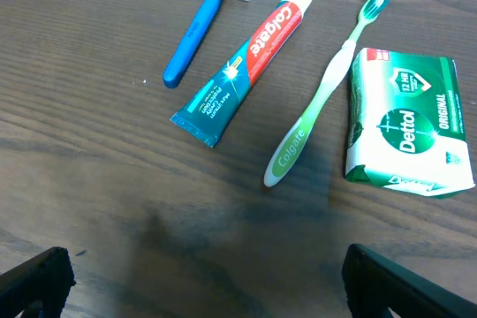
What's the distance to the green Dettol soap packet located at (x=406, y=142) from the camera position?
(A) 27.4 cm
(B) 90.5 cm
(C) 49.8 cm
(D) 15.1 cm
D
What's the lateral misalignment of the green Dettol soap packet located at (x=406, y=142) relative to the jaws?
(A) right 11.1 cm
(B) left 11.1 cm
A
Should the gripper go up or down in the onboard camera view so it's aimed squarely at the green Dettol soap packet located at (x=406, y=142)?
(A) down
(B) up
B
